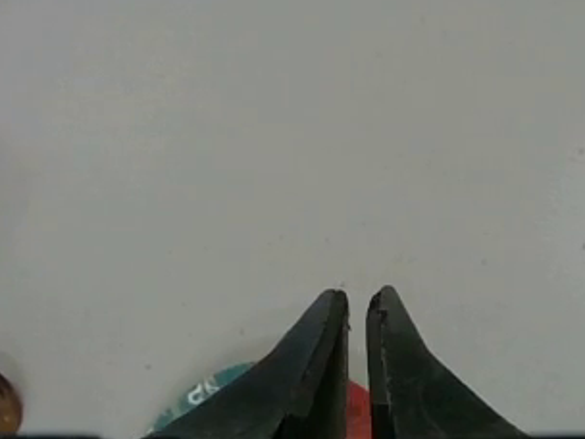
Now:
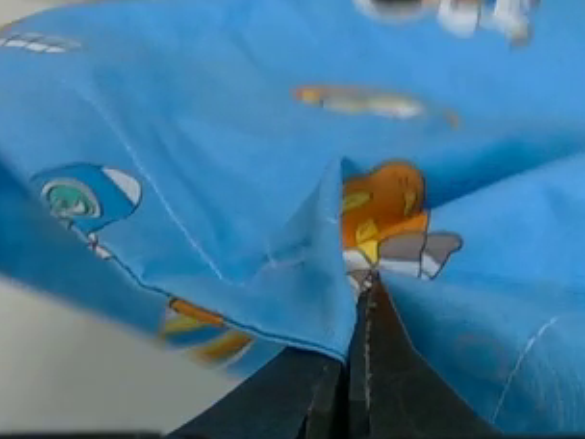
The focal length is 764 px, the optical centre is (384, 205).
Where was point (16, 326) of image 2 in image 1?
[193, 40]
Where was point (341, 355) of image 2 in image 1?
on the gripper
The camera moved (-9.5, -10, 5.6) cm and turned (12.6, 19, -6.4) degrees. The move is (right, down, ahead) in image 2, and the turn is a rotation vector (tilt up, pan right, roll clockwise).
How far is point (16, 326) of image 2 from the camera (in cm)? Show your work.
Same point in image 1: (193, 40)
Lens distortion: small
Corrected for the turn = (193, 40) rotated by (-12.6, -19, 6.4) degrees = (-89, 162)
Parallax in y = 162 - 326 = -164 px
Pixels from centre = 162 - 205 = -43 px
Depth = (focal length * move down - pixels from centre * move ahead) / parallax = (764 * (-10) - (-43) * 5.6) / (-164) = (-7640 - (-240.8)) / (-164) = -7399.2 / (-164) = 45.1 cm
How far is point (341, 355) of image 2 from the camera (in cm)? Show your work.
Same point in image 1: it moves with the camera, so can't triangulate
Estimated depth: about 10.7 cm
